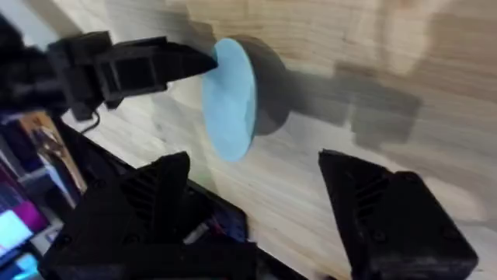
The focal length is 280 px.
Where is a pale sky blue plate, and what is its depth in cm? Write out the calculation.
Position in the image: (228, 82)
Endpoints: (229, 38), (229, 160)
Apparent span = 160 − 38 = 122 px
Actual span ≈ 11.3 cm
Depth = focal length × actual span / apparent span = 280 × 11.3 / 122 = 25.9 cm
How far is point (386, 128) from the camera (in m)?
0.216
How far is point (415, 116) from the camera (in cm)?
19.9
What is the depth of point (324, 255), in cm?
34.7
